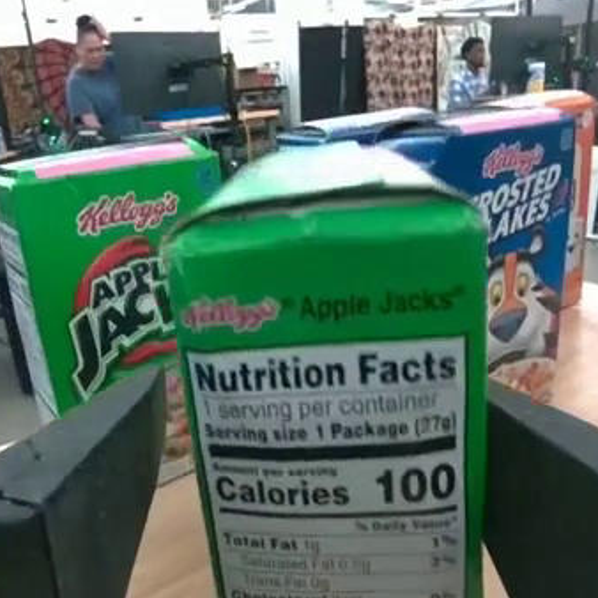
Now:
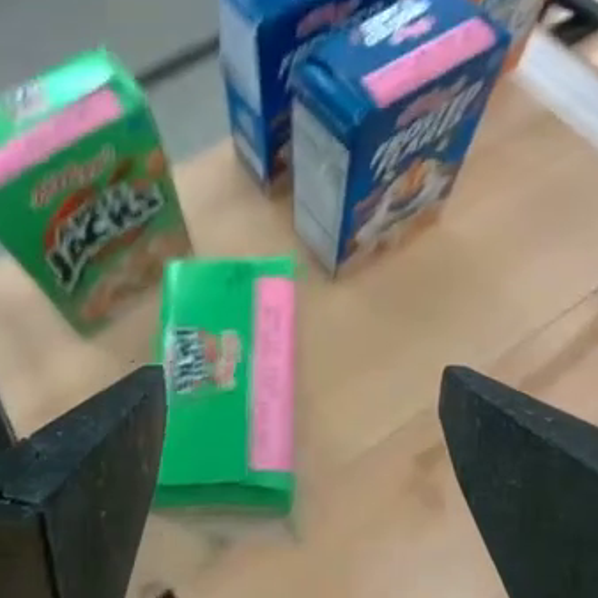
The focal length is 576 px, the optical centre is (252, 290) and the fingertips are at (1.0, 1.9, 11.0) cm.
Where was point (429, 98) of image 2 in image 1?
[511, 151]
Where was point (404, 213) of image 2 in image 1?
[509, 349]
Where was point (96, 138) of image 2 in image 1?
[163, 174]
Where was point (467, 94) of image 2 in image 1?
[548, 177]
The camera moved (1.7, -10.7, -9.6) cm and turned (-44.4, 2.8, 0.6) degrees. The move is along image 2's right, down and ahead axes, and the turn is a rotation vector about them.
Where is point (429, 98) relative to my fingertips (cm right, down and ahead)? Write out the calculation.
Same point in image 1: (511, 151)
Lens distortion: small
Without the rotation = (511, 151) rotated by (44.4, -2.8, -0.6) degrees = (665, -615)
Shift in y = -615 - 98 = -713 px
Pixels from centre = -615 - 290 = -905 px
Depth = (focal length * move down - pixels from centre * move ahead) / shift = (576 * (-10.7) - (-905) * (-9.6)) / (-713) = (-6163.2 - 8688) / (-713) = -14851.2 / (-713) = 20.8 cm
Right of the camera = (x - centre x) * depth / focal length = (429 - 252) * 20.8 / 576 = 6.4 cm
Down from the camera = (y - centre y) * depth / focal length = (98 - 290) * 20.8 / 576 = -6.9 cm
From the fingertips = (right, down, depth) - fingertips = (6.4, -6.9, 20.8) - (1.0, 1.9, 11.0) = (5.4, -8.8, 9.8) cm
Between the fingers? no
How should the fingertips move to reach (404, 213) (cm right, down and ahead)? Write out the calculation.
Same point in image 1: (509, 349)
Lens distortion: small
Without the rotation = (509, 349) rotated by (44.4, -2.8, -0.6) degrees = (537, -168)
Shift in y = -168 - 213 = -381 px
Pixels from centre = -168 - 290 = -458 px
Depth = (focal length * move down - pixels from centre * move ahead) / shift = (576 * (-10.7) - (-458) * (-9.6)) / (-381) = (-6163.2 - 4396.8) / (-381) = -10560 / (-381) = 27.7 cm
Right of the camera = (x - centre x) * depth / focal length = (404 - 252) * 27.7 / 576 = 7.3 cm
Down from the camera = (y - centre y) * depth / focal length = (213 - 290) * 27.7 / 576 = -3.7 cm
From the fingertips = (right, down, depth) - fingertips = (7.3, -3.7, 27.7) - (1.0, 1.9, 11.0) = (6.3, -5.6, 16.7) cm
Between the fingers? no
